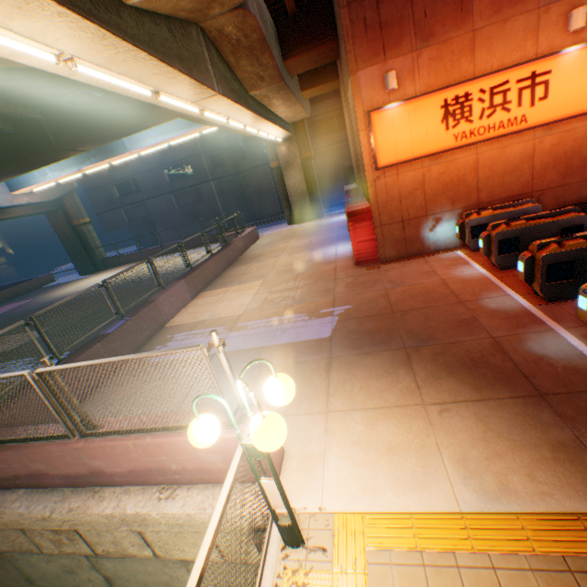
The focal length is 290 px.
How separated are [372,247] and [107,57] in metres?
8.48

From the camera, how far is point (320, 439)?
4.31 meters

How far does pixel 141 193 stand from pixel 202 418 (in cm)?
4055

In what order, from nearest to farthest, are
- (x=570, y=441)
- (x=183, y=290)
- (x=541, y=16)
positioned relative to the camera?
(x=570, y=441)
(x=541, y=16)
(x=183, y=290)

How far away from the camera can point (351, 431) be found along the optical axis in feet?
14.1

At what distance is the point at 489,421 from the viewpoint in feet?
12.8

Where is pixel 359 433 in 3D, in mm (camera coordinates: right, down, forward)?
(960, 2020, 4238)

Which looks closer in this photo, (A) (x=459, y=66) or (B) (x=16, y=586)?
(B) (x=16, y=586)

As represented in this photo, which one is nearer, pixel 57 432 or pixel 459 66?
pixel 57 432

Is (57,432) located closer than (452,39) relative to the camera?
Yes

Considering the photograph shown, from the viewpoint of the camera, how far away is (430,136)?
28.2ft

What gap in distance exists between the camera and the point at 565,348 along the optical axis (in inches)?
185

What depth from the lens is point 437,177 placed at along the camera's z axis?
9164 millimetres

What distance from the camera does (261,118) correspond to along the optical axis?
12797 millimetres

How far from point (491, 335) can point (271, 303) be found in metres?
6.15

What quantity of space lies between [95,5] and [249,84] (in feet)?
24.2

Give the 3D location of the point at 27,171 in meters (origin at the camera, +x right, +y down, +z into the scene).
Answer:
(-15.23, -6.95, 16.78)

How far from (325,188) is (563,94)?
1044 inches

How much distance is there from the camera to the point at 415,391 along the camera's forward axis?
15.4ft

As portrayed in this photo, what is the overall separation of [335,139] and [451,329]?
3017cm

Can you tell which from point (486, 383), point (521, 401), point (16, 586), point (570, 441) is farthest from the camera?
point (16, 586)

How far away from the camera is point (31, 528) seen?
4.94 meters

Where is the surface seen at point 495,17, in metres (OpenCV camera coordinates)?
(5.19, -7.07, 7.53)
